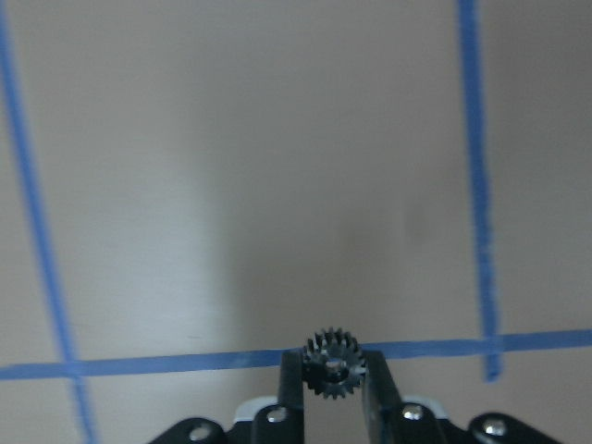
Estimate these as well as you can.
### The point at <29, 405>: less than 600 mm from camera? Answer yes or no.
Yes.

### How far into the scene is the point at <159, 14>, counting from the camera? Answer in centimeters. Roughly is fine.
23 cm or so.

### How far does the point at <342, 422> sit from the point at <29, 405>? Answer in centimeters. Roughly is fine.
Approximately 23 cm.

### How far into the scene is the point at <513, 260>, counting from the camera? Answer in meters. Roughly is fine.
Approximately 0.23 m.

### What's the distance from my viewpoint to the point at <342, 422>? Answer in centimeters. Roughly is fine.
The camera is 13 cm from the point at <342, 422>.

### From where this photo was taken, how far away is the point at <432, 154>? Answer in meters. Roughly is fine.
Roughly 0.22 m.

